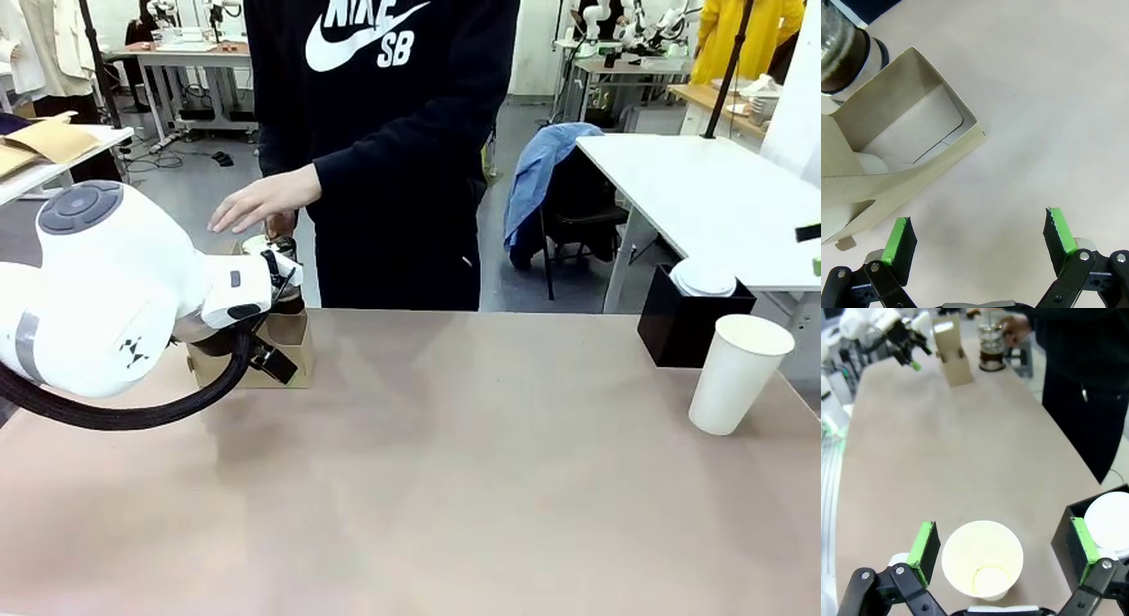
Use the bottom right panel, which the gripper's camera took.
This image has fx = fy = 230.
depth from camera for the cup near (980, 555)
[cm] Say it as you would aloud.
Thirty centimetres.
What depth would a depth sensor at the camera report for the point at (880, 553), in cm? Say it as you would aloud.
Forty-two centimetres.
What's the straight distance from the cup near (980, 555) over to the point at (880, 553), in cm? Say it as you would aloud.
Twenty-four centimetres.
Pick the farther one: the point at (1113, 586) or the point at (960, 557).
The point at (960, 557).
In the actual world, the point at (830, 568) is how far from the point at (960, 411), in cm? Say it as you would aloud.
Sixty-one centimetres.
